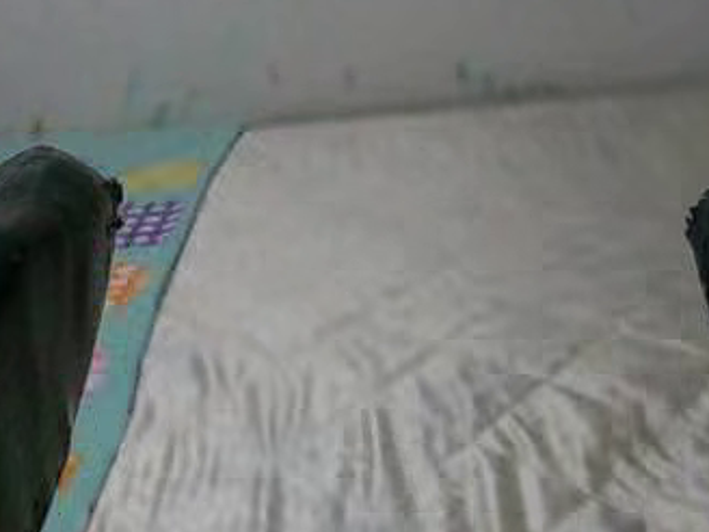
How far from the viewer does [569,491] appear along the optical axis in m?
0.576

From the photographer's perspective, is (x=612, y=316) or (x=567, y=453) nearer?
(x=567, y=453)

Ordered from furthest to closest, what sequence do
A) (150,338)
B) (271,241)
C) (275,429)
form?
(271,241), (150,338), (275,429)

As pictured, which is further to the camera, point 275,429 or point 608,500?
point 275,429

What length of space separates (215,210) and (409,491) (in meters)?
0.569

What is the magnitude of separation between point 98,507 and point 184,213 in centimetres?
51.5

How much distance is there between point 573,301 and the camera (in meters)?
0.794

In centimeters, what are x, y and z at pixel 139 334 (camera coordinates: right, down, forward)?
(-19.7, 6.1, 81.8)

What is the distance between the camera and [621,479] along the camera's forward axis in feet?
1.909

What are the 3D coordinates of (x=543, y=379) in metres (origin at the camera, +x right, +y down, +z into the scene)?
(0.145, 0.085, 0.691)

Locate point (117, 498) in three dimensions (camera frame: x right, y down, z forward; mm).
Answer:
(-160, 155, 613)

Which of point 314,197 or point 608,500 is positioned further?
point 314,197

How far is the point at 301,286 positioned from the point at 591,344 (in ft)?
0.941

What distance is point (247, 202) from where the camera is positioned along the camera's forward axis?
1098mm

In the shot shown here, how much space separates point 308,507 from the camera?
0.587 meters

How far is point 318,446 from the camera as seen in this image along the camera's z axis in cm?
64.4

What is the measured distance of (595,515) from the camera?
21.91 inches

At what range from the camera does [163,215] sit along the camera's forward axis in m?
1.077

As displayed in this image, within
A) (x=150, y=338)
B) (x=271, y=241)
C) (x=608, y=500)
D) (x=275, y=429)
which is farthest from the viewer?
(x=271, y=241)

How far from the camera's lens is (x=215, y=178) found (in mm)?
1185

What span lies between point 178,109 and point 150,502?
3.037ft

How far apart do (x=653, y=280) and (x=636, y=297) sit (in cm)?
3.5
